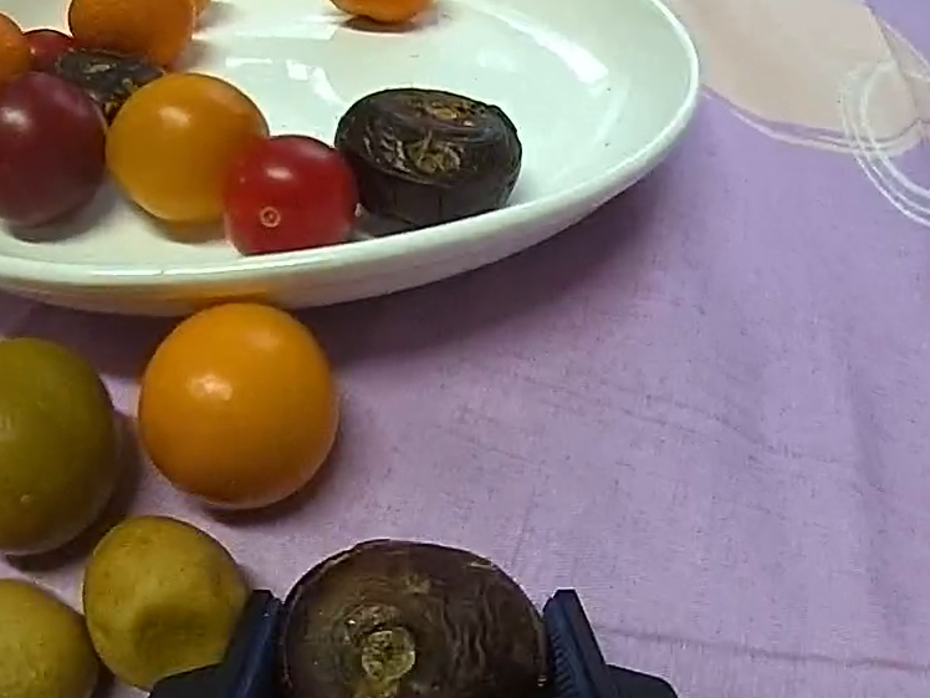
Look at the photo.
Is a gripper opening of 0.07 meters wide enough to fit around the large orange at <235, 414>? Yes or no?
=> yes
Which is it for the white oval plate at <532, 26> to reach the dark fruit at <35, 151>: farther from the camera, or closer to it?
=> closer
If a person carried the wrinkled dark-brown round fruit at <414, 656> to the white oval plate at <532, 26>, would they be moving it farther from the camera or closer to the camera?
=> farther
With the large orange at <235, 414> as the fixed target, is the wrinkled dark-brown round fruit at <414, 656> moved down or up in the image?
=> up
Direction check: does moving the dark fruit at <35, 151> to the wrinkled dark-brown round fruit at <414, 656> mean going left or right in the image?
=> right
